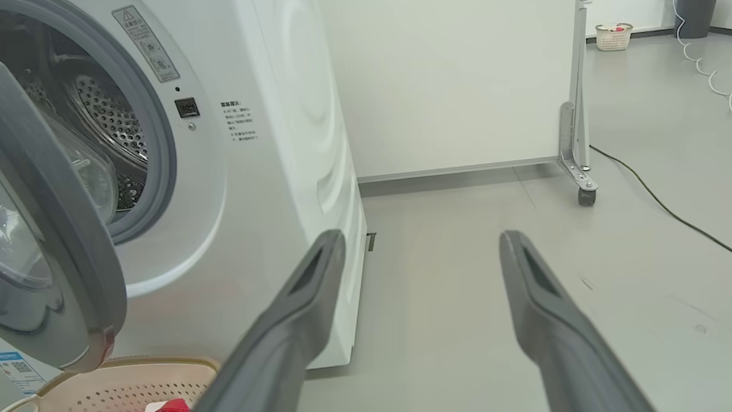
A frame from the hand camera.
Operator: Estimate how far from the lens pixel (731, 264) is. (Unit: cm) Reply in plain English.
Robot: The range from the camera to pixel (731, 264) is 68.9 cm.
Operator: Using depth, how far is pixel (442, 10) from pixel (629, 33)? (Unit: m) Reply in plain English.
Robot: The Euclidean distance from pixel (442, 10) to pixel (629, 33) measures 2.801 m.
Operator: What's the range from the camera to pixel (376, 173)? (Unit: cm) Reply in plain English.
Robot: The distance between the lens and pixel (376, 173) is 116.0 cm.
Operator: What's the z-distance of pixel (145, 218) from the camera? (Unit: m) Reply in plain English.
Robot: From the lens, pixel (145, 218) is about 0.538 m away.
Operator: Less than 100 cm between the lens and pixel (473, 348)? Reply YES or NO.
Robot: YES.
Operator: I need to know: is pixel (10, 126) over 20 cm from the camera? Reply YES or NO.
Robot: YES.
